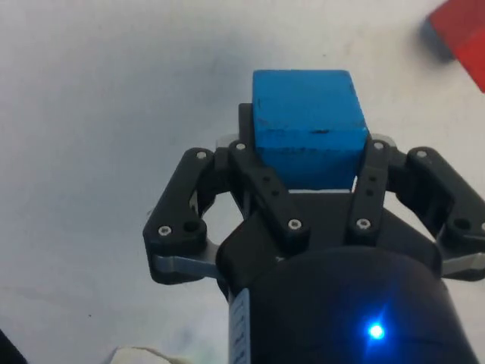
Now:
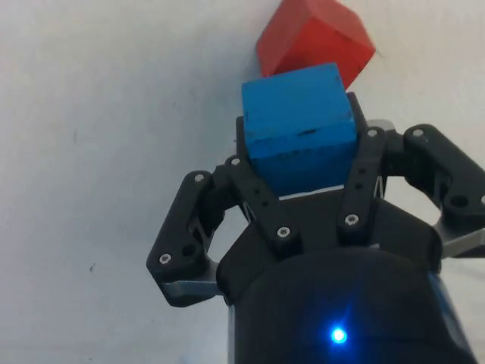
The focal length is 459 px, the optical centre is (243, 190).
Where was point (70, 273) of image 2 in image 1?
[125, 213]
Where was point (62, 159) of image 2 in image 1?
[189, 85]
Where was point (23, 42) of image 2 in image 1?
out of view
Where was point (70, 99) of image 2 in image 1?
[233, 23]
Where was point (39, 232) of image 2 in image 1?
[121, 160]
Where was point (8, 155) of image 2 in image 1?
[139, 67]
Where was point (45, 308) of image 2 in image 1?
[77, 248]
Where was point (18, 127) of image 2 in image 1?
[166, 39]
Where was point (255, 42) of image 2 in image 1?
[428, 14]
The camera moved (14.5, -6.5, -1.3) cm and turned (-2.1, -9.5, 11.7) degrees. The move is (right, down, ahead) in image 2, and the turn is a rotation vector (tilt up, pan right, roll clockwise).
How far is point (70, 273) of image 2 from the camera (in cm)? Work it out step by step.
In image 1: (125, 213)
Lens distortion: small
Without the rotation = (125, 213) rotated by (2.1, 9.5, -11.7) degrees = (208, 211)
Shift in x = 208 − 70 = 138 px
Pixels from centre = 208 − 243 = -35 px
Depth = (focal length × move right − pixels from centre × move ahead) / shift = (459 × 14.5 − (-35) × (-1.3)) / 138 = (6655.5 − 45.5) / 138 = 6610 / 138 = 47.9 cm
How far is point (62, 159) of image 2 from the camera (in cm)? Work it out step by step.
In image 1: (189, 85)
Lens distortion: small
Without the rotation = (189, 85) rotated by (2.1, 9.5, -11.7) degrees = (243, 74)
Shift in x = 243 − 62 = 181 px
Pixels from centre = 243 − 243 = 0 px
Depth = (focal length × move right − pixels from centre × move ahead) / shift = (459 × 14.5 − 0 × (-1.3)) / 181 = (6655.5 − 0) / 181 = 6655.5 / 181 = 36.8 cm
